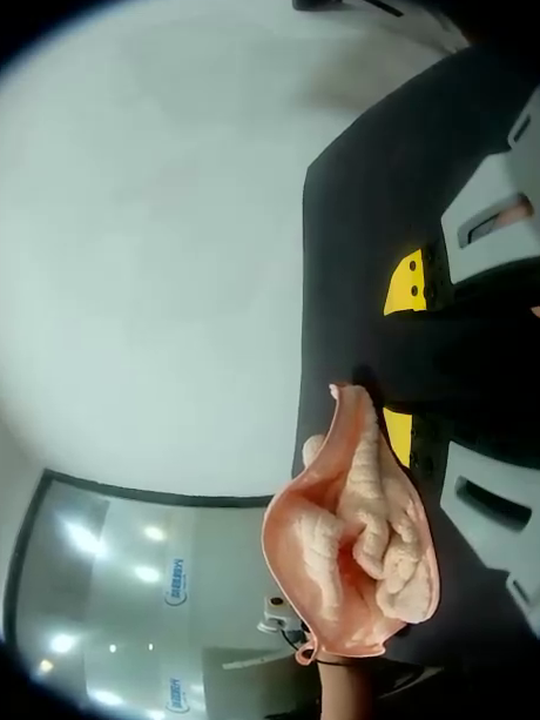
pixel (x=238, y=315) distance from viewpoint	618 mm
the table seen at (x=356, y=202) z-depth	221 mm
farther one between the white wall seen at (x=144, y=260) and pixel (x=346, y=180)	the white wall seen at (x=144, y=260)
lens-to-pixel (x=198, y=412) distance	777 mm
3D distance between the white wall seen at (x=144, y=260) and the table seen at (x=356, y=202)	501 mm
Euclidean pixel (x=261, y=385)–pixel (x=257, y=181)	555 mm
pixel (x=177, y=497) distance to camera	1050 mm
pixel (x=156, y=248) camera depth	504 mm
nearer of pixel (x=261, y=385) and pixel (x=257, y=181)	pixel (x=257, y=181)
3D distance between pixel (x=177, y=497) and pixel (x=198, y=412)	630 mm
